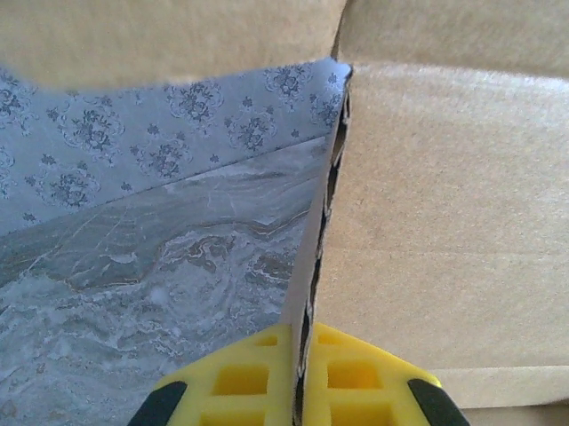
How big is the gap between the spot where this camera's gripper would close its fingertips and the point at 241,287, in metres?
0.254

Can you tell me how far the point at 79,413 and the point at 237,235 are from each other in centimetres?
20.6

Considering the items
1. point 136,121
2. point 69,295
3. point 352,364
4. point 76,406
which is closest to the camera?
point 352,364

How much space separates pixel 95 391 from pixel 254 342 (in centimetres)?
28.0

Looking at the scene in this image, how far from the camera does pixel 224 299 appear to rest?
1.092 ft

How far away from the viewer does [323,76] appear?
44.3 centimetres

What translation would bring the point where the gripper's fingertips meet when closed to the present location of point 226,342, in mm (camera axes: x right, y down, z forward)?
(-56, 77, 211)

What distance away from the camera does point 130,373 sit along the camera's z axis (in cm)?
29.2

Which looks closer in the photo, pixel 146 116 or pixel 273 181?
pixel 146 116

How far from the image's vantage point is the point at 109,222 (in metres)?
0.418

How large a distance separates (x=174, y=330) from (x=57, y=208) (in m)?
0.237

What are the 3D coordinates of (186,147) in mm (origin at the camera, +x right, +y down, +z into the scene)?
(-128, -82, 435)

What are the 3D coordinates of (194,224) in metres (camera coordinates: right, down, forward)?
(-0.109, 0.013, 0.403)

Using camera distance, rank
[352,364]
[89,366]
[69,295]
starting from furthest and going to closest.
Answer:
[69,295] → [89,366] → [352,364]

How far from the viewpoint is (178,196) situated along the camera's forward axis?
1.439 feet

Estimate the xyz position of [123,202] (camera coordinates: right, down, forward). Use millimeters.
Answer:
(-210, -14, 440)

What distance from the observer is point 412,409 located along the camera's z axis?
0.177 ft

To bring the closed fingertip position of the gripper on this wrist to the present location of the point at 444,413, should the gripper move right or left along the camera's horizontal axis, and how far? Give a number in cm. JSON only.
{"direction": "right", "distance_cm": 2.3}

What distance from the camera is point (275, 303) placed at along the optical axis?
0.324m

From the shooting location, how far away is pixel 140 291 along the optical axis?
13.65 inches

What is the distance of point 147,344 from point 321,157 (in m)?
0.301

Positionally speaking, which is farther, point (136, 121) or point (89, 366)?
point (136, 121)

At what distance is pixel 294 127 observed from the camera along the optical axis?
1.567 ft

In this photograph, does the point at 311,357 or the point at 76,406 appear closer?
the point at 311,357

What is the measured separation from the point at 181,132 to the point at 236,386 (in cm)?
39.2

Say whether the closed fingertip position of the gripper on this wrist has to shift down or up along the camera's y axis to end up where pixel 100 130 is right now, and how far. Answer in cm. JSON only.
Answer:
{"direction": "up", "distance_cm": 12.7}
